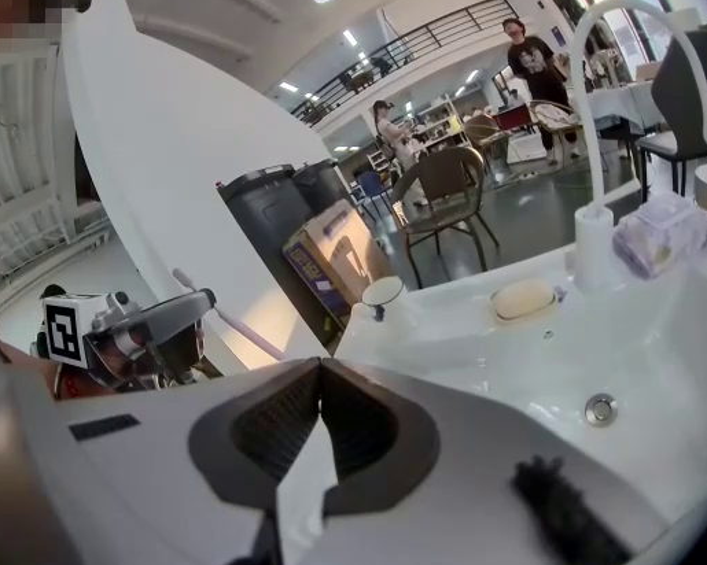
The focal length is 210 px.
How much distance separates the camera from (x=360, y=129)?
15.455ft

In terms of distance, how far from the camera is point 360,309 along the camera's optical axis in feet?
1.56

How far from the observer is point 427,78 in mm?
3697

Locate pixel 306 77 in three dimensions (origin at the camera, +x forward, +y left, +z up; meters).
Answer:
(3.717, 1.048, 5.280)

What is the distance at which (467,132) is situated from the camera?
2.05 meters

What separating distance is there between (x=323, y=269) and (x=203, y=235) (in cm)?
48.6

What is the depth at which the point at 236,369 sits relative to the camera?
0.48 meters

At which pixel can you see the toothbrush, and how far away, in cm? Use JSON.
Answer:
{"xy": [254, 338], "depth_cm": 49.0}

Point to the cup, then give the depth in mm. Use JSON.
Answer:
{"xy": [383, 292], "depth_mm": 352}

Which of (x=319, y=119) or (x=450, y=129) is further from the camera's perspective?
(x=319, y=119)

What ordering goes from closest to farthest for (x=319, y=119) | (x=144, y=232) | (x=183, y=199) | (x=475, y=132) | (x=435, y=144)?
(x=144, y=232) < (x=183, y=199) < (x=475, y=132) < (x=435, y=144) < (x=319, y=119)

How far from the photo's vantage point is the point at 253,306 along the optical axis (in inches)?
20.02

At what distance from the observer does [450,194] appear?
1.10 metres

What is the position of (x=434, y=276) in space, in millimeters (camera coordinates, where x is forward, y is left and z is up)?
(1335, -529, 33)

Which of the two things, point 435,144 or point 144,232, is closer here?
point 144,232

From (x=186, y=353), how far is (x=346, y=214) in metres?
1.09

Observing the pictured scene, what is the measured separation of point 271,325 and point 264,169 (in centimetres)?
71.7

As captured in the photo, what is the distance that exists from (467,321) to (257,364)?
1.538 feet

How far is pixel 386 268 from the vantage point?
1.34 metres
